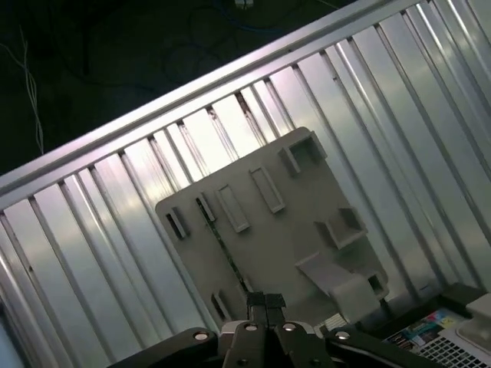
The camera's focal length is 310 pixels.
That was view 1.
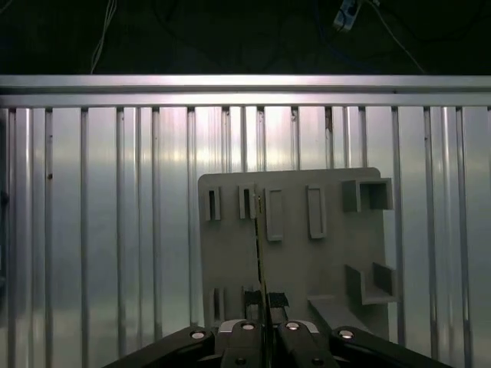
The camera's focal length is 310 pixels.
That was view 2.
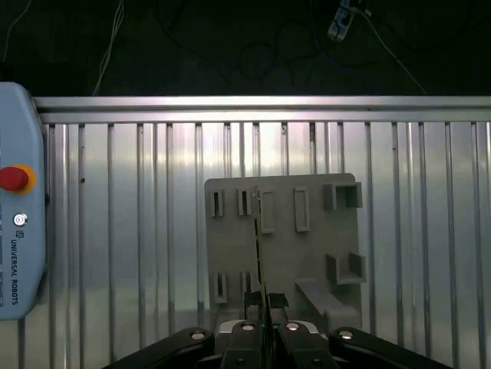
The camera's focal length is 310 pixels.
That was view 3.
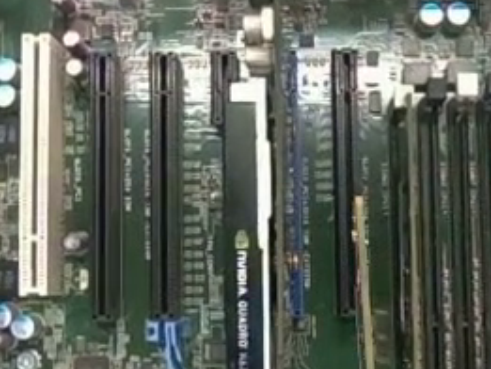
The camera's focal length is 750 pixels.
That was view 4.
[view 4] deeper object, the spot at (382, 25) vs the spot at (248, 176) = the spot at (382, 25)
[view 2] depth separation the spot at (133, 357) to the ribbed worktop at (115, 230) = 0.247 m
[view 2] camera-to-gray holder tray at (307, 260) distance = 0.336 m
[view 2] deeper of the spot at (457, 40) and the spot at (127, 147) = the spot at (457, 40)
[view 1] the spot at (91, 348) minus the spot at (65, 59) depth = -0.812 m
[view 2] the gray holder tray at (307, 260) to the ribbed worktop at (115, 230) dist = 0.215 m
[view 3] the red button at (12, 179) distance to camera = 0.353 m
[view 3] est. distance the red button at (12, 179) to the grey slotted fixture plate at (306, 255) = 0.375 m
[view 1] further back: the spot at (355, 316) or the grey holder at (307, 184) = the grey holder at (307, 184)
